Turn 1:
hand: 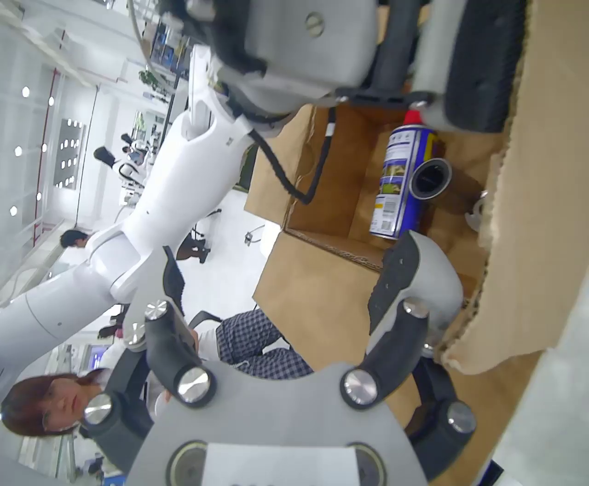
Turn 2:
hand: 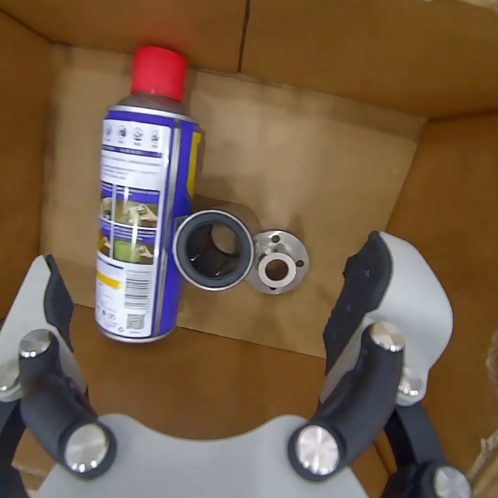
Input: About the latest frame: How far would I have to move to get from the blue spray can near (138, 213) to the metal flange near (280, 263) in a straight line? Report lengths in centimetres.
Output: About 12.0 cm.
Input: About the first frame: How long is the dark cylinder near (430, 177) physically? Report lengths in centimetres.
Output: About 8.6 cm.
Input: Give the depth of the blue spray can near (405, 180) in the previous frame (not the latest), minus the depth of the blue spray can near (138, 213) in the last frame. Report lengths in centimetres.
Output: 10.6 cm.
